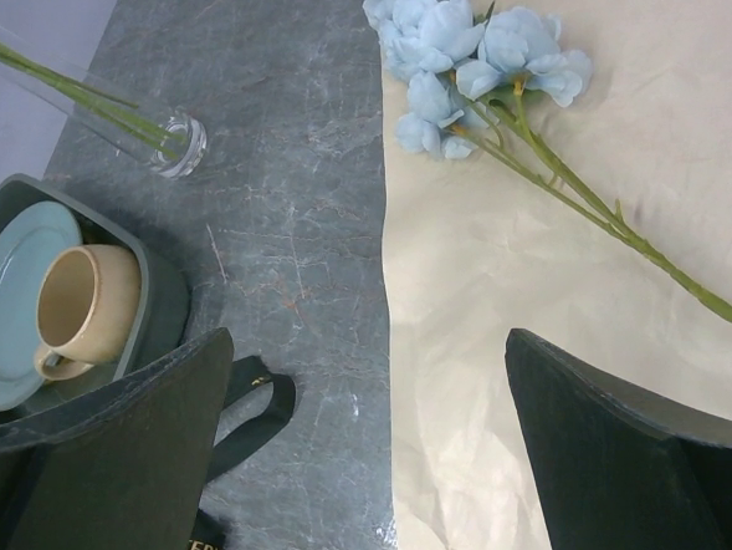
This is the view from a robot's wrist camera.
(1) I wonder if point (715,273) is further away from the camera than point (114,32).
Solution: No
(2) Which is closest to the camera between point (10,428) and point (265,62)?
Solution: Point (10,428)
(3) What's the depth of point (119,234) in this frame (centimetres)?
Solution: Around 42.5 centimeters
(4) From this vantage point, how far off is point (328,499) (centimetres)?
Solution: Around 33.9 centimeters
